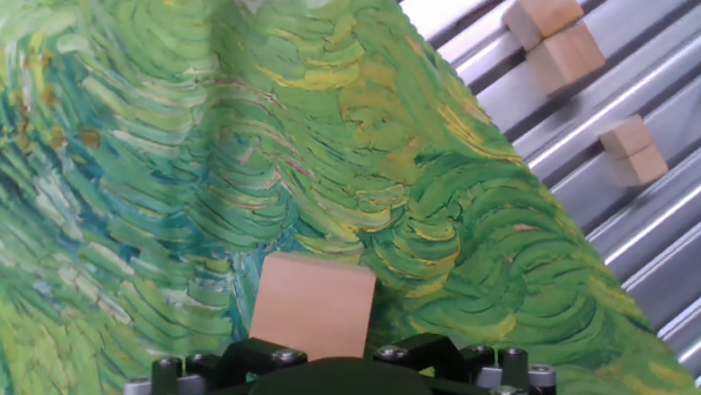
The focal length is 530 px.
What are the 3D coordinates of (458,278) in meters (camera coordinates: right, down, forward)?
(0.069, 0.052, 0.342)

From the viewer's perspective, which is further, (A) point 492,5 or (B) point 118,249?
(A) point 492,5

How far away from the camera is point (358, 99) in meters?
0.346

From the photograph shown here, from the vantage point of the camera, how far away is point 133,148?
337 millimetres

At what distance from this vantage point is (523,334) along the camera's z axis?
341 millimetres

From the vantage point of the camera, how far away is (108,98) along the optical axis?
33.8cm

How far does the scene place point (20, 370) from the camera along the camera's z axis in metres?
0.326

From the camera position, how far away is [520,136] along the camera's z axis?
35.2 centimetres

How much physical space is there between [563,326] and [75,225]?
1.035 feet

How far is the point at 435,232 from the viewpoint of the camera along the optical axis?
1.126 feet

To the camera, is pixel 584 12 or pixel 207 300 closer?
pixel 207 300

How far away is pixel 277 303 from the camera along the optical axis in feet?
0.917

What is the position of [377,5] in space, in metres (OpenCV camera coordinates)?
(0.018, -0.127, 0.350)

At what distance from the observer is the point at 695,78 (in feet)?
1.182

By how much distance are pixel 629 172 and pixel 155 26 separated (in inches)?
12.50

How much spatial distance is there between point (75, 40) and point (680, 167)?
1.327ft

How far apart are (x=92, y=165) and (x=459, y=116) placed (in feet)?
0.779

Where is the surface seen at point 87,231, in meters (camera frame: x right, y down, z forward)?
(-0.165, 0.021, 0.333)

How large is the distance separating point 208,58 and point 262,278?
0.495 ft

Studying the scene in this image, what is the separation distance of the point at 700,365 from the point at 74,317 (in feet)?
1.319
